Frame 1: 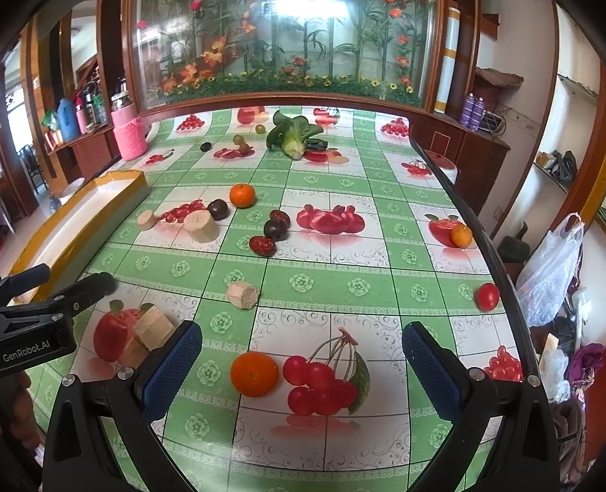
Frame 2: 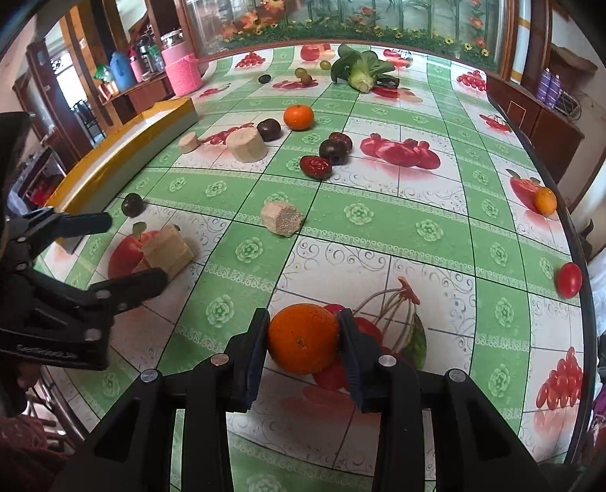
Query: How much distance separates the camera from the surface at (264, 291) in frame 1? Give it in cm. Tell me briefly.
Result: About 22.5 cm.
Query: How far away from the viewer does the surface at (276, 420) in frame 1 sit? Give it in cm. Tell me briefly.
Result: 14.1 cm from the camera.
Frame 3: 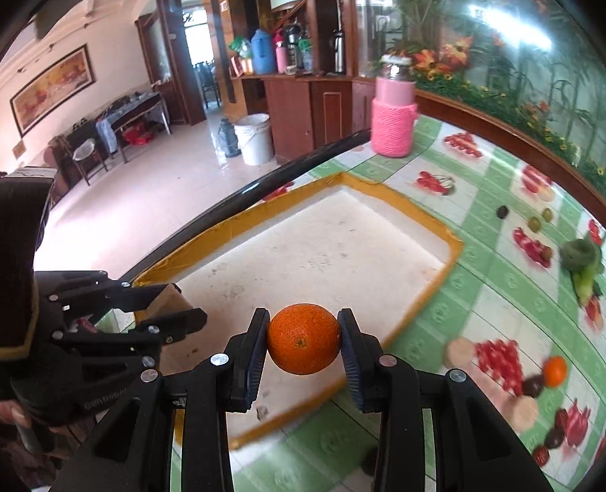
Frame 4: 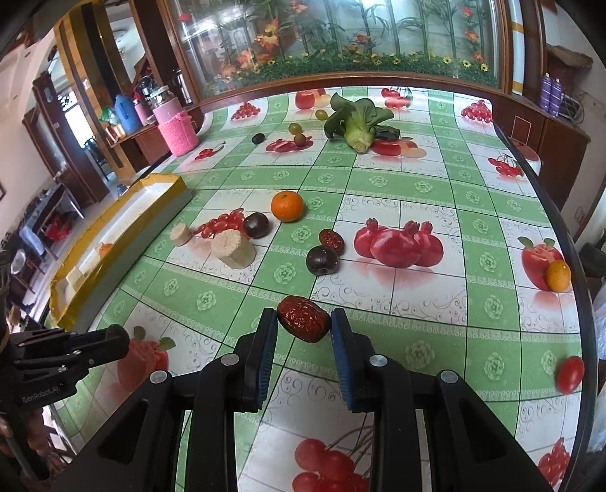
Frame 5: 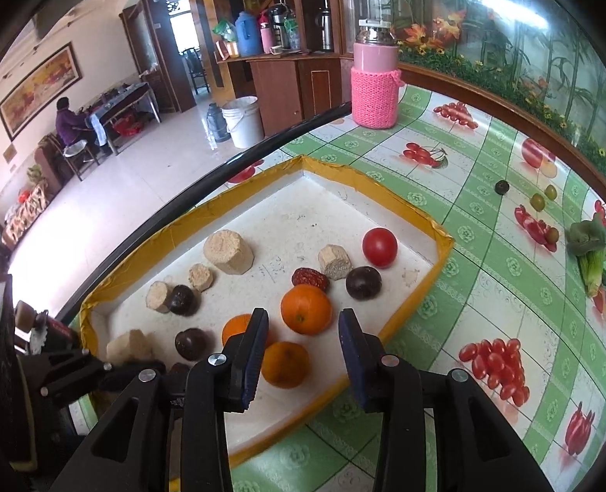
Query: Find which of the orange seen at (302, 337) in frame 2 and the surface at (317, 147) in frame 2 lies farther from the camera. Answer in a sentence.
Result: The surface at (317, 147) in frame 2 is deeper.
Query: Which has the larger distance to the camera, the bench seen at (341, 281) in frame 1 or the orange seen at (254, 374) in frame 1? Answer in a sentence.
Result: My answer is the bench.
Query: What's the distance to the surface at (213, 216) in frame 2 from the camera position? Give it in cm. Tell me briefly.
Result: Roughly 19.4 cm.
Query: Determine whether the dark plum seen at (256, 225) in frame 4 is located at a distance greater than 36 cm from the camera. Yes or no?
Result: no
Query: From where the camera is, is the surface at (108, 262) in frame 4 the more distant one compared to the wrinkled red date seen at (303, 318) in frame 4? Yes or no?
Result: yes
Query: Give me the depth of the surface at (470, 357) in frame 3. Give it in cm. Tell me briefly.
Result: 14.9 cm, roughly.
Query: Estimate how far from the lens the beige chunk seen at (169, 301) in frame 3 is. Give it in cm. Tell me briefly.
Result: Estimated at 14.5 cm.
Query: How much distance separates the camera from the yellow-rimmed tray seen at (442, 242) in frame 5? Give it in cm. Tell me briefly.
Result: 16.2 cm or so.
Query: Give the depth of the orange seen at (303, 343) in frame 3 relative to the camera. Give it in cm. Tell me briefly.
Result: Maybe 9.5 cm.
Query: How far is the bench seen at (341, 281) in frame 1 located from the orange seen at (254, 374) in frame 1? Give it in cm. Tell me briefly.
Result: About 12.9 cm, straight-line.
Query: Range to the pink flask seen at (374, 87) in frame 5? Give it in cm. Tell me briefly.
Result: Looks like 28.5 cm.
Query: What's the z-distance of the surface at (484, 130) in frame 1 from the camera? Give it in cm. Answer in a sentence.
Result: That's 102.9 cm.
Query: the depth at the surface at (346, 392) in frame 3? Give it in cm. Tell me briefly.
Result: Roughly 16.1 cm.
